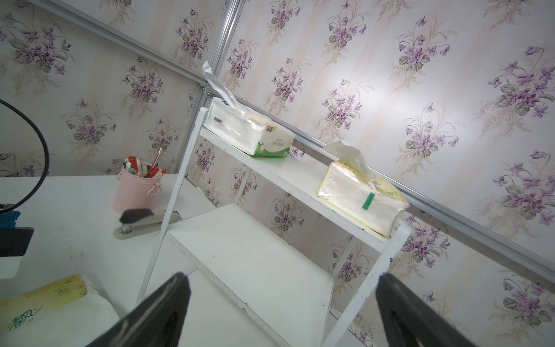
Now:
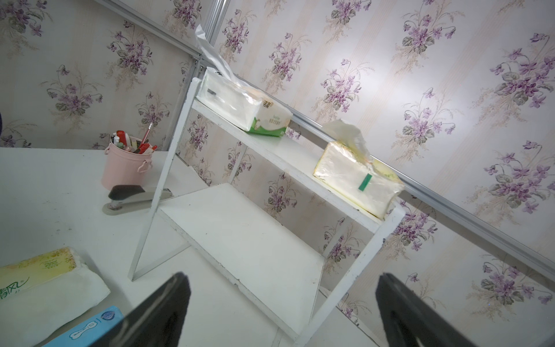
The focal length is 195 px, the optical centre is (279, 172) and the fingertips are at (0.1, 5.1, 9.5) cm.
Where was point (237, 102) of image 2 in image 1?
[241, 128]
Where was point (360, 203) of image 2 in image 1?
[365, 222]
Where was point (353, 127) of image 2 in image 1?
[353, 149]
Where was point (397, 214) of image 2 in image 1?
[402, 233]
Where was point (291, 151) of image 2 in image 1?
[294, 171]
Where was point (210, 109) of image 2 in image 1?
[217, 135]
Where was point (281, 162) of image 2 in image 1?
[284, 184]
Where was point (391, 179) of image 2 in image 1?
[394, 197]
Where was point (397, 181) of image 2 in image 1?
[400, 199]
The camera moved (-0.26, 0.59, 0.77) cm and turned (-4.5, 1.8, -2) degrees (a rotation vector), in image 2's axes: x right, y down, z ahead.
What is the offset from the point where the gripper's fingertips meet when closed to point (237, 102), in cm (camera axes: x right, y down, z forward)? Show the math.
Same point in image 1: (241, 128)
Lens distortion: small
Without the rotation = (241, 128) rotated by (4.5, -1.8, 2) degrees = (236, 110)
Disparity in y = 110 − 102 = 8 px, too small to triangulate
Depth ≈ 24.3 cm
Right of the camera ≈ -5.3 cm
Down from the camera ≈ -8.1 cm
Offset = (right, down, depth) − fingertips = (-5.3, -8.1, 24.3) − (0.1, 5.1, 9.5) = (-5.4, -13.2, 14.8) cm
Would closing now pinch that exact spot? no
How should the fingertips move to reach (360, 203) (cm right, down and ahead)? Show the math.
Same point in image 1: (365, 222)
Lens distortion: small
Without the rotation = (365, 222) rotated by (4.5, -1.8, 2) degrees = (355, 208)
Disparity in x = 355 − 360 = -5 px, too small to triangulate
Depth ≈ 22.2 cm
Right of the camera ≈ 9.2 cm
Down from the camera ≈ 3.3 cm
Offset = (right, down, depth) − fingertips = (9.2, 3.3, 22.2) − (0.1, 5.1, 9.5) = (9.1, -1.8, 12.7) cm
Would closing now pinch that exact spot? no
